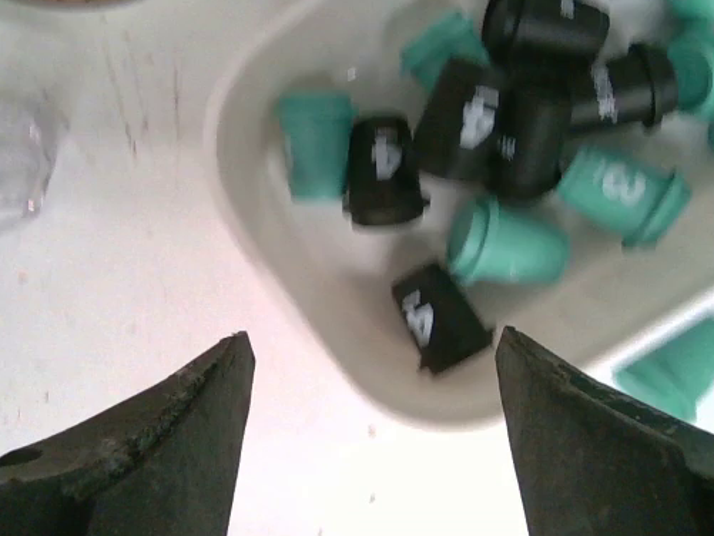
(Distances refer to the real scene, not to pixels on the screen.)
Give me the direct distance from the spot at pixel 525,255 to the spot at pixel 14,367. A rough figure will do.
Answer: 25 centimeters.
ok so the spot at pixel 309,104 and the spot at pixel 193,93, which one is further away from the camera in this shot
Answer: The spot at pixel 193,93.
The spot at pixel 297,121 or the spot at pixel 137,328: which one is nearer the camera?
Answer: The spot at pixel 297,121.
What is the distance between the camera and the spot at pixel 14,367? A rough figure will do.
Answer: 27 centimeters.
